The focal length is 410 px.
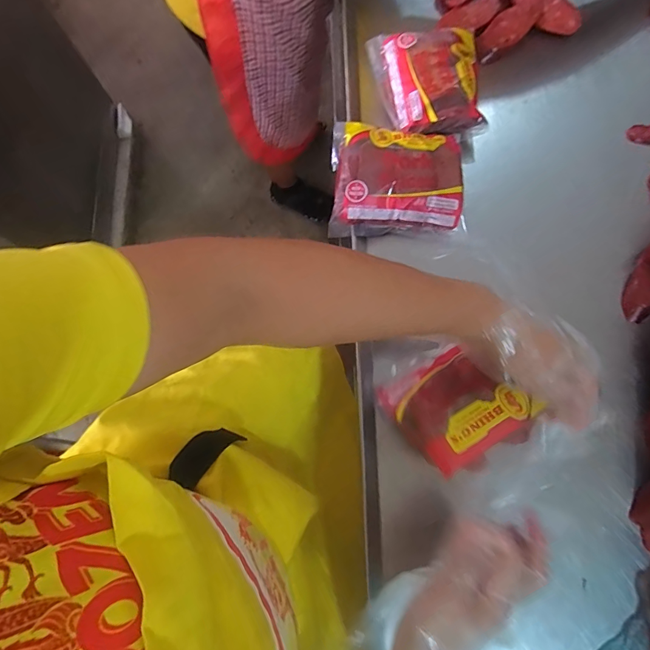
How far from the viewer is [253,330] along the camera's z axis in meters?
0.273

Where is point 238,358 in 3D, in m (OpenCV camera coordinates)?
(-0.104, 0.040, 0.494)

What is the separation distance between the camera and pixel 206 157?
1.469 meters

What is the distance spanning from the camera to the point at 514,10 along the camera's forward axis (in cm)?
49.5

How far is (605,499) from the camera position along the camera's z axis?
0.397 m

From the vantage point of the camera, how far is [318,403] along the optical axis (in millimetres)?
512

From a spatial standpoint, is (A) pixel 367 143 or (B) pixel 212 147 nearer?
(A) pixel 367 143

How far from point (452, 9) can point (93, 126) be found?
1077 millimetres

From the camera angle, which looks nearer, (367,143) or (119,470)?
(119,470)

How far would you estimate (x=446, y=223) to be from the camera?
16.97 inches

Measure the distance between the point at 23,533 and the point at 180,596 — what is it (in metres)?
0.074

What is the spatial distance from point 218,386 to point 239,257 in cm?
24.2

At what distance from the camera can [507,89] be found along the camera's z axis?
0.493m

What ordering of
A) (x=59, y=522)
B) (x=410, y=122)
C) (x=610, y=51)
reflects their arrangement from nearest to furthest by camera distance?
(x=59, y=522) → (x=410, y=122) → (x=610, y=51)

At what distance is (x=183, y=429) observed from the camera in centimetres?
42.7

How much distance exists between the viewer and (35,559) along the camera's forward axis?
16.4 cm

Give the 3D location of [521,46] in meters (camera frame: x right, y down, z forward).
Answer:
(0.237, -0.335, 0.496)

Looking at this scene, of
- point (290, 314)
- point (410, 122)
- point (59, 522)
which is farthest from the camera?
point (410, 122)

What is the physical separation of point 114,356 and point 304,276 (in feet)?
0.404

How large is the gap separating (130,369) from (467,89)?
17.34 inches

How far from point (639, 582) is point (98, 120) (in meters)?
1.518

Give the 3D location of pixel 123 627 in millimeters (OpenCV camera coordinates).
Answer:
(-86, 128, 175)
